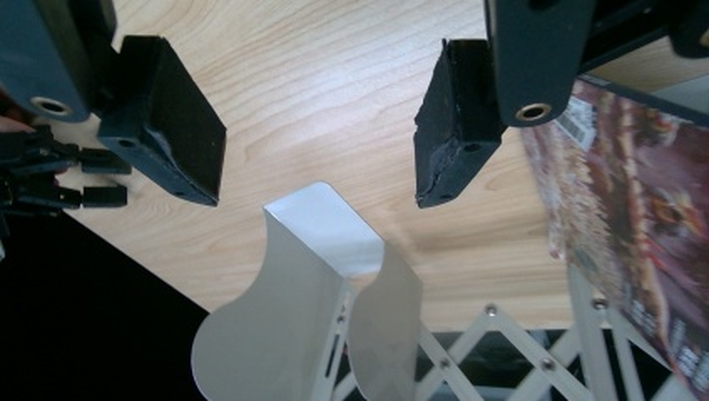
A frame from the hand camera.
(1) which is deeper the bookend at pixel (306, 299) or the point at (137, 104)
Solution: the bookend at pixel (306, 299)
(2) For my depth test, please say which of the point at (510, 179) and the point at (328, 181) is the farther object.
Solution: the point at (328, 181)
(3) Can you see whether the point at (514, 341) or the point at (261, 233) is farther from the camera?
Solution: the point at (261, 233)
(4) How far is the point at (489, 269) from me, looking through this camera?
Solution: ~35.7 centimeters
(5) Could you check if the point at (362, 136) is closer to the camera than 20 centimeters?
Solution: nope
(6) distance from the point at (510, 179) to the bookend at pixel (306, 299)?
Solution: ~22.8 centimeters
